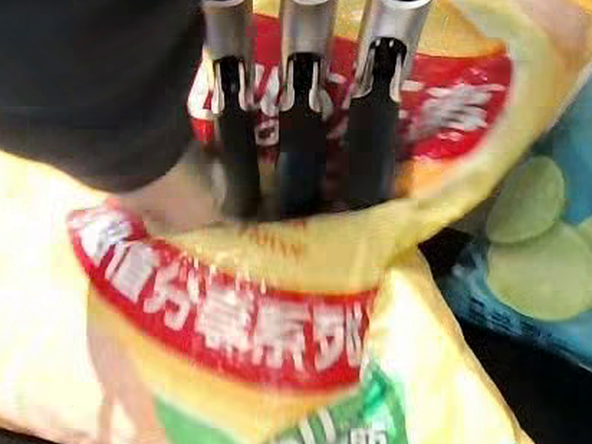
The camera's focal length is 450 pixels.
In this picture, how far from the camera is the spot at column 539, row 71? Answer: approximately 13.3 cm
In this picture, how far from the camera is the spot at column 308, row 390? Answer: approximately 9.8 cm
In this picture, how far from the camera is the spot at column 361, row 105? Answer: approximately 11.1 cm
